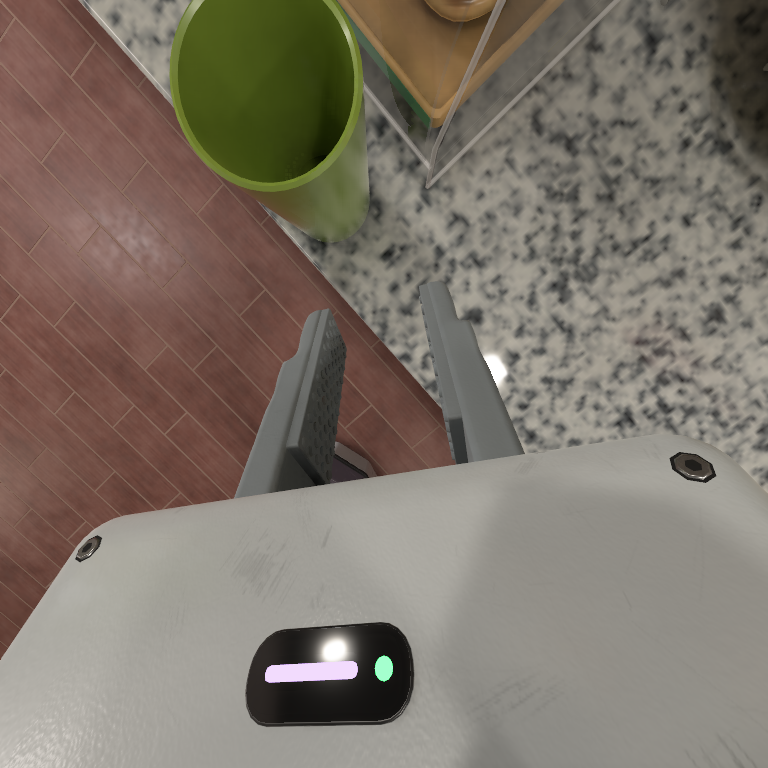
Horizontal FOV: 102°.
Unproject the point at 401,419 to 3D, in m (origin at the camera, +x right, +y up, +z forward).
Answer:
(0.071, -0.145, 1.260)

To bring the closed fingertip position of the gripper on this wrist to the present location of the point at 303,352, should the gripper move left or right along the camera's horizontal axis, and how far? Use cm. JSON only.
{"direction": "left", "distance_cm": 2.6}

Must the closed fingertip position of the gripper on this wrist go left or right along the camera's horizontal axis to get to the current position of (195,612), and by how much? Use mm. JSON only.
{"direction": "left", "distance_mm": 24}

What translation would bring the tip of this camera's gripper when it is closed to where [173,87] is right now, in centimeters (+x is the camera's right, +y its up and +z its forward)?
(-9.7, 10.4, 0.4)

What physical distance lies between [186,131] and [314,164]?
0.14 meters

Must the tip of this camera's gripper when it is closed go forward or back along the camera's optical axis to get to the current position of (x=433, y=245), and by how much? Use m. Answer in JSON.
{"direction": "forward", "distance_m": 0.138}

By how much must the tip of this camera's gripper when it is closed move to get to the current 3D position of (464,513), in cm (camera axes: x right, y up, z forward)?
(1.3, -5.4, -9.9)

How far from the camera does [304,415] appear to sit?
0.278ft

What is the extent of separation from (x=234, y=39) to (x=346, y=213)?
0.10 m

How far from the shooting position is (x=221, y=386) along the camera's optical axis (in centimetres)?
127.3

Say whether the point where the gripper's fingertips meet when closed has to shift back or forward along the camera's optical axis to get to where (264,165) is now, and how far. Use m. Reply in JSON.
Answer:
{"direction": "forward", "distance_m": 0.083}

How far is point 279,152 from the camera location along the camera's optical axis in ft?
0.77

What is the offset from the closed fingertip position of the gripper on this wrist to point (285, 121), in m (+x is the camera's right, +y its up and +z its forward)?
(-0.068, 0.149, 0.077)

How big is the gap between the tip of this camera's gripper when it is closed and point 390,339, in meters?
0.16

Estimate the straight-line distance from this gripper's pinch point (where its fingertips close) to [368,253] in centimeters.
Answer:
16.5

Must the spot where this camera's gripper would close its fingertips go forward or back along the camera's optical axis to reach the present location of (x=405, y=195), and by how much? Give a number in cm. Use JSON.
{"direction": "forward", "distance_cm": 13.1}

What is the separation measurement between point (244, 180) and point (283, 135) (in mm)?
112

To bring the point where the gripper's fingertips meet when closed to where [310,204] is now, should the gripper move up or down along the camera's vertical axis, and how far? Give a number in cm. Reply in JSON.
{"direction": "up", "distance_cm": 6.8}

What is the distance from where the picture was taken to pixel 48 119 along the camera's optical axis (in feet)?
3.67

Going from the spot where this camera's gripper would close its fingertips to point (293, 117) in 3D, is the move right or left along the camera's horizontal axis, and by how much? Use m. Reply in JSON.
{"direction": "left", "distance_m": 0.062}
